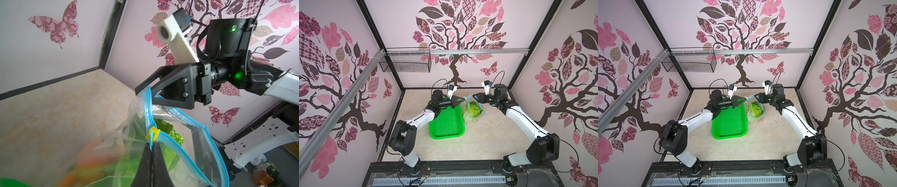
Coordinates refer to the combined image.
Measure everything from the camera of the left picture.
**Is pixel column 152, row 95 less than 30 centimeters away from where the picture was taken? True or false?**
true

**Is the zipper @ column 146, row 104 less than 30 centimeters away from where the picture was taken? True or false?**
true

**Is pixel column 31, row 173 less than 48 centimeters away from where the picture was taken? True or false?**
true

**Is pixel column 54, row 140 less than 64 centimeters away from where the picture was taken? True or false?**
true

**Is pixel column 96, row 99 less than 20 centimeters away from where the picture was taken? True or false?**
false

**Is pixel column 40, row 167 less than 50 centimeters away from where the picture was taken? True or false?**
true

